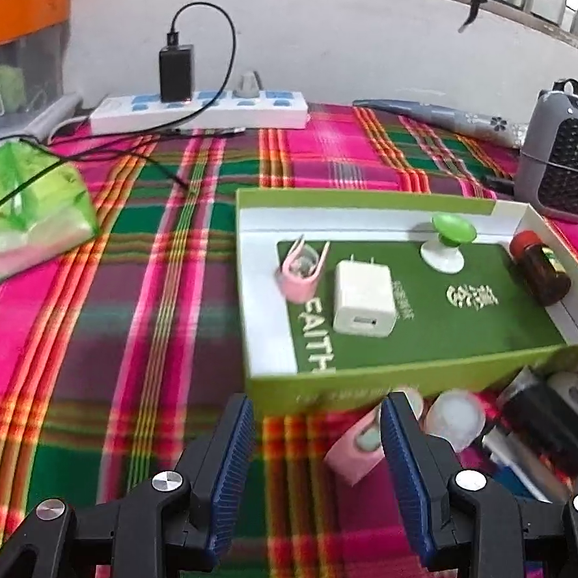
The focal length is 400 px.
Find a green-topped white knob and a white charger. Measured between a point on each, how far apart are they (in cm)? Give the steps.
Green-topped white knob: pixel (449, 243), depth ≈ 26.1 cm
White charger: pixel (364, 298), depth ≈ 21.5 cm
Offset in the image plane ≈ 7.6 cm
Depth offset = 26.1 - 21.5 = 4.6 cm
Distance = √(offset in the image plane² + depth offset²) = √(7.6² + 4.6²) = 8.9 cm
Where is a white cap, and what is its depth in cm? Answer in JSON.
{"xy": [455, 415], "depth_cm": 17.2}
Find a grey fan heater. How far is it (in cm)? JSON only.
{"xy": [569, 158], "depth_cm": 30.8}
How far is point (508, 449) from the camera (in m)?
0.17
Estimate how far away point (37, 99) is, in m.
0.44
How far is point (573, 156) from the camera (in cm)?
30.7
